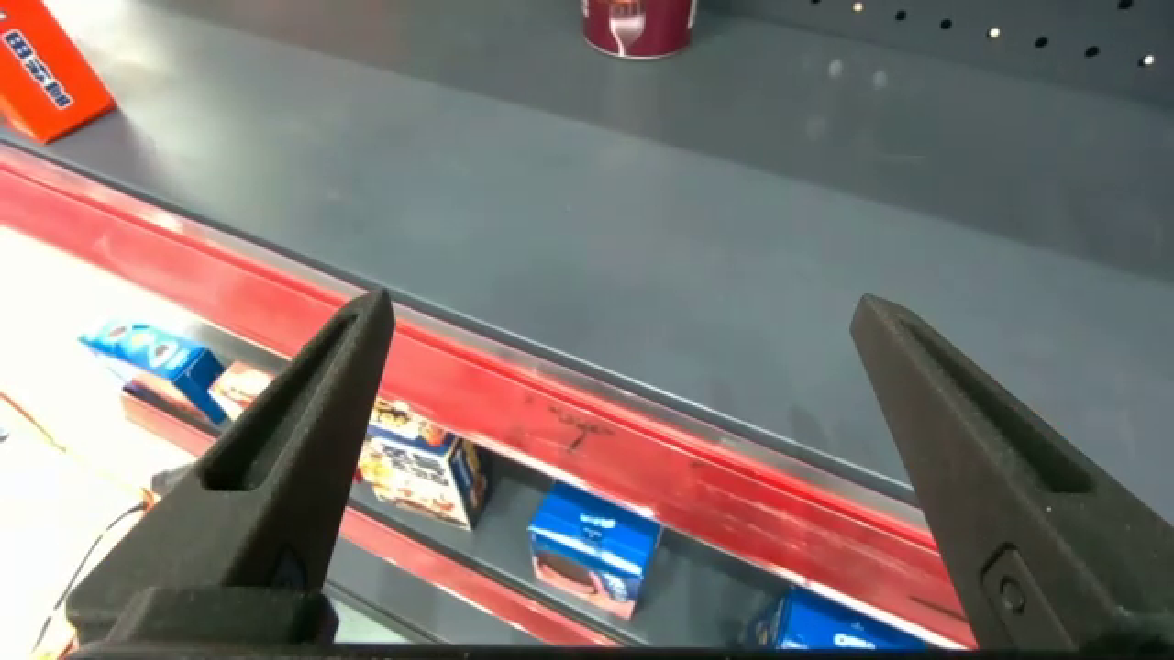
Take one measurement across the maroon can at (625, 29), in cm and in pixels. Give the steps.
Real size ≈ 7.4 cm
Endpoints: (584, 29), (690, 29)
Size in pixels = 690 - 584 = 106 px
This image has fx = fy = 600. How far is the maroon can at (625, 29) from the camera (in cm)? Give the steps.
Distance = focal length · real size / size in pixels = 600 · 7.4 / 106 = 41.9 cm
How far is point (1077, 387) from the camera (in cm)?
24.5
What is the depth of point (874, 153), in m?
0.332
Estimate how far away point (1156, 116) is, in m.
0.351
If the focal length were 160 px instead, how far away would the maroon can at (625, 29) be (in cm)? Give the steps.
Distance = focal length · real size / size in pixels = 160 · 7.4 / 106 = 11.2 cm
